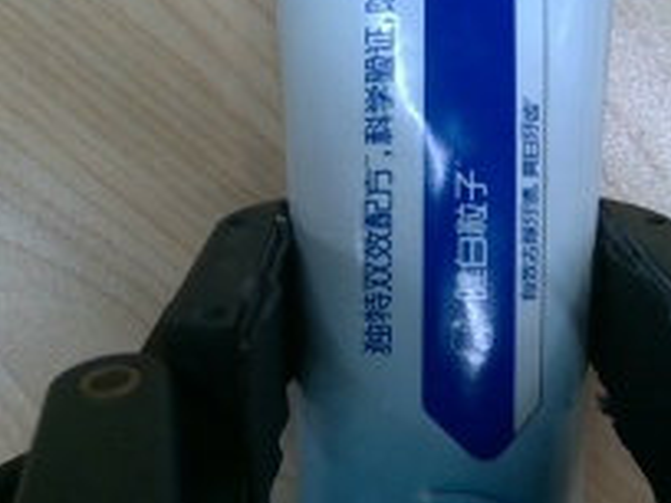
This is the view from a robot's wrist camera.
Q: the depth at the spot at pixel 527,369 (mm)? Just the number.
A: 79
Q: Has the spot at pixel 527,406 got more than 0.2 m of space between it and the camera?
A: No.
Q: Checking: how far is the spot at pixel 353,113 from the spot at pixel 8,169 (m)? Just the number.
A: 0.070
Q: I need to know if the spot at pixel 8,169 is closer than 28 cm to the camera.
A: Yes.
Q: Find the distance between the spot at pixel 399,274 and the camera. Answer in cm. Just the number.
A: 7.8
